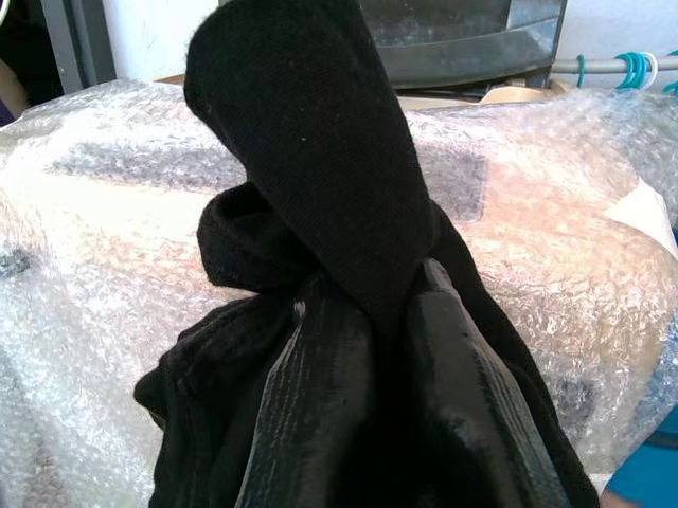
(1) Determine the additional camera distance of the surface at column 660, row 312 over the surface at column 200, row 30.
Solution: approximately 11.3 centimetres
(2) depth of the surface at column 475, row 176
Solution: approximately 21.6 centimetres
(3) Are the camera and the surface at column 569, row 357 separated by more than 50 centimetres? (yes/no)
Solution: no
